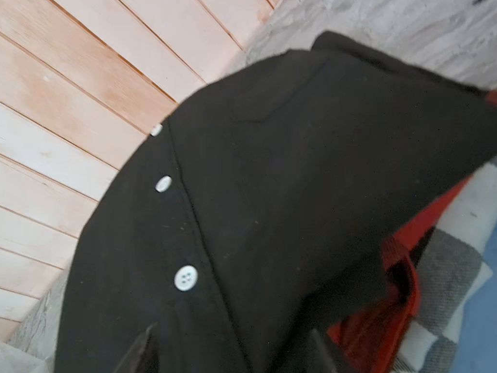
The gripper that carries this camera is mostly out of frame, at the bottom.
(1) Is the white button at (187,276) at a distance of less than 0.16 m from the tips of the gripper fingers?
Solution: yes
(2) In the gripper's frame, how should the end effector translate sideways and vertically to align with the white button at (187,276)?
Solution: 0.024 m to the left, 0.026 m down
